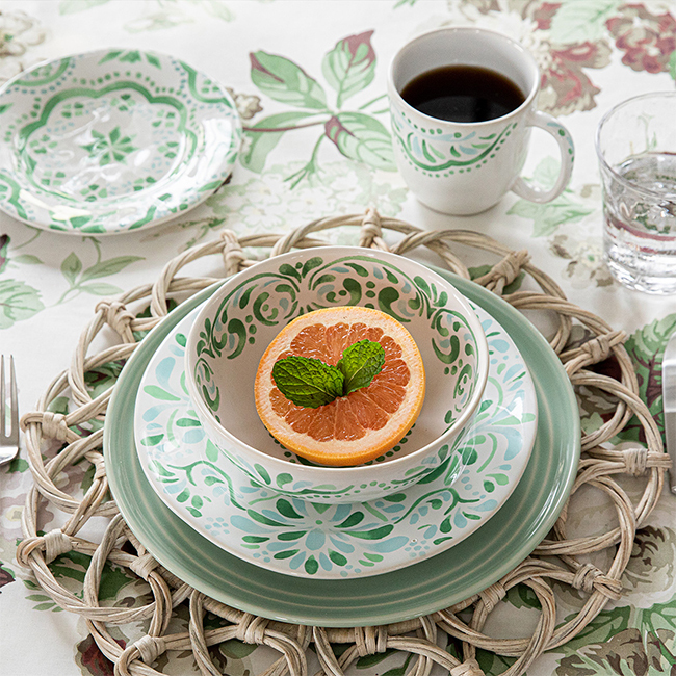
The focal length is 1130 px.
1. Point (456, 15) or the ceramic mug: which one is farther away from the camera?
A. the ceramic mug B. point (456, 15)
B.
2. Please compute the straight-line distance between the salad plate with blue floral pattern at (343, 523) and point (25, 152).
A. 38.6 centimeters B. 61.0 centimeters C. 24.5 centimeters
A.
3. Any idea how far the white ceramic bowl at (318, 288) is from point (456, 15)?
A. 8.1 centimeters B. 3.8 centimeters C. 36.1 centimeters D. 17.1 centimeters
C.
